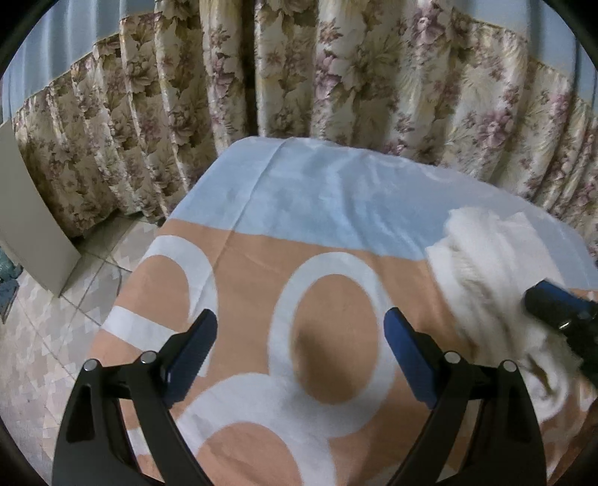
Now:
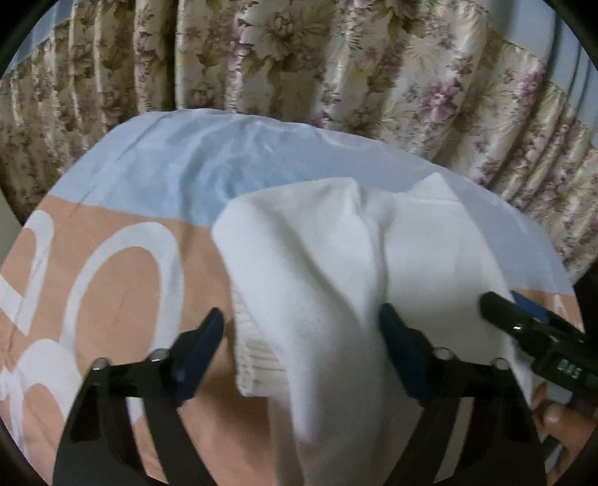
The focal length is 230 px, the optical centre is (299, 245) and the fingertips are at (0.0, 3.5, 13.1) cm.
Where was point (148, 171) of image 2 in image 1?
[302, 202]
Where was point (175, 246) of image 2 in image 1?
[372, 273]
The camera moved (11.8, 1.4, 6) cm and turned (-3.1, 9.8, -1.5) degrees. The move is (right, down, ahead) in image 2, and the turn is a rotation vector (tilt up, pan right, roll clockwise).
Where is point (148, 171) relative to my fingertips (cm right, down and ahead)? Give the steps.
Match in image 1: (302, 202)
Lens distortion: too large to triangulate
Depth by eye ≈ 19.0 cm
Right of the camera ≈ -15.4 cm
Down from the camera ≈ -7.5 cm
From the fingertips = (right, down, depth) - fingertips = (-15.4, -7.5, 19.0) - (0.0, 3.5, 13.1) = (-15.4, -11.0, 5.9) cm
Between the fingers? no
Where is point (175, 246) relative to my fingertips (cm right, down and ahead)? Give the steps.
Match in image 1: (372, 273)
Lens distortion: too large to triangulate
Depth by eye ≈ 14.8 cm
Right of the camera ≈ -8.9 cm
Down from the camera ≈ 0.1 cm
From the fingertips = (right, down, depth) - fingertips = (-8.9, 0.1, 14.8) - (0.0, 3.5, 13.1) = (-8.9, -3.4, 1.7) cm
Between the fingers? no
